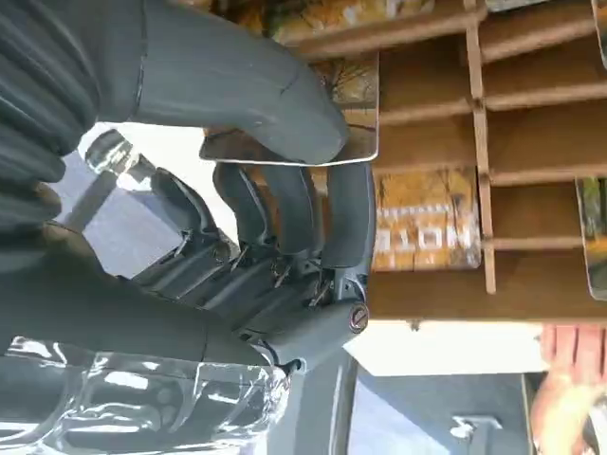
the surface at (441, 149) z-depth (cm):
16
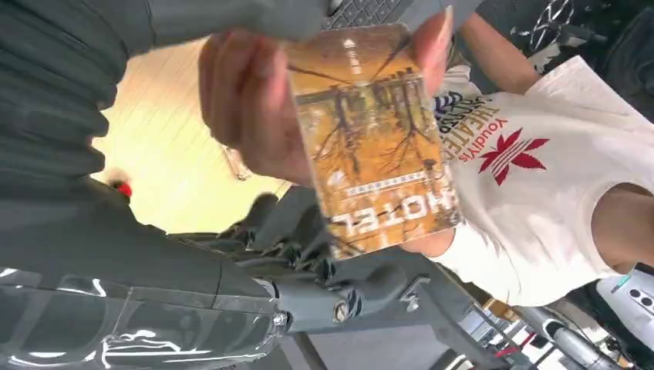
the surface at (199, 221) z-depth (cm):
45
